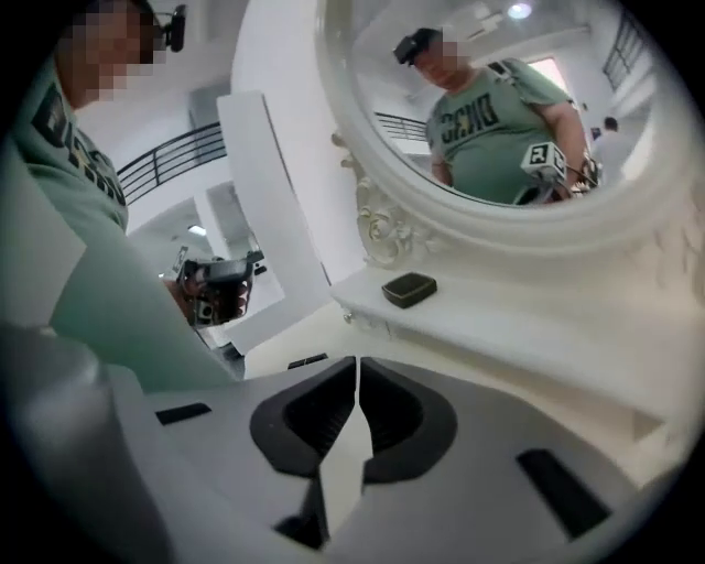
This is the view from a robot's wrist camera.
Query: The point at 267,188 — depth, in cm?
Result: 73.4
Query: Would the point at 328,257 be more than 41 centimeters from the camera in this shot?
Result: yes
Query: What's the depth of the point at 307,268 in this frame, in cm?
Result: 88.6
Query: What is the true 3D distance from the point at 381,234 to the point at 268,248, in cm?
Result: 65.4
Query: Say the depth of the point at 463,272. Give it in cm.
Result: 25.3
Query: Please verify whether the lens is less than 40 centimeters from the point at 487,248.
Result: yes
